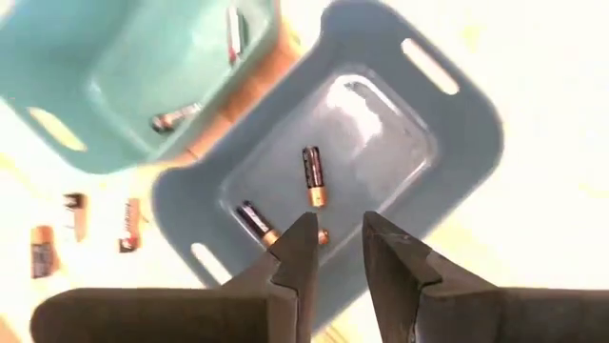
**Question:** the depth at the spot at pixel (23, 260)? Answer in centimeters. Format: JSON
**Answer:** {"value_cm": 29.8}

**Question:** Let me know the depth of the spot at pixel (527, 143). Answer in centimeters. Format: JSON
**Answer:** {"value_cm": 24.6}

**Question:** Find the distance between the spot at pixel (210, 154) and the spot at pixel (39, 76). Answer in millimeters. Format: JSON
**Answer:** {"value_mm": 155}

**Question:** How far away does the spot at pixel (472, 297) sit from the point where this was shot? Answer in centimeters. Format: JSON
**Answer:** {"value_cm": 4.5}

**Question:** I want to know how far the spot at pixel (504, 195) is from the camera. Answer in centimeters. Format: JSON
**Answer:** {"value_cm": 24.8}

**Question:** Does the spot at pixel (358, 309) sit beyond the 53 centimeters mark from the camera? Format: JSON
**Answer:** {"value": false}

